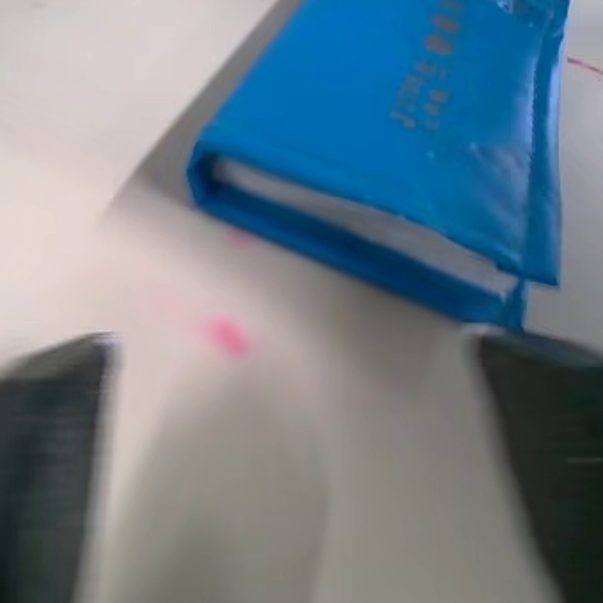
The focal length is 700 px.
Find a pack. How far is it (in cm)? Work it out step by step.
Location: (405, 103)
Opposite edges: (264, 52), (558, 176)
Apparent size = √((558 − 264)² + (176 − 52)²) = 319 px
Physical size ≈ 8.0 cm
Depth = focal length × physical size / apparent size = 700 × 8.0 / 319 = 17.6 cm
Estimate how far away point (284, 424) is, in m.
0.125
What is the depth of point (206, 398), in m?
0.125
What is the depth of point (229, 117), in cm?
15.7
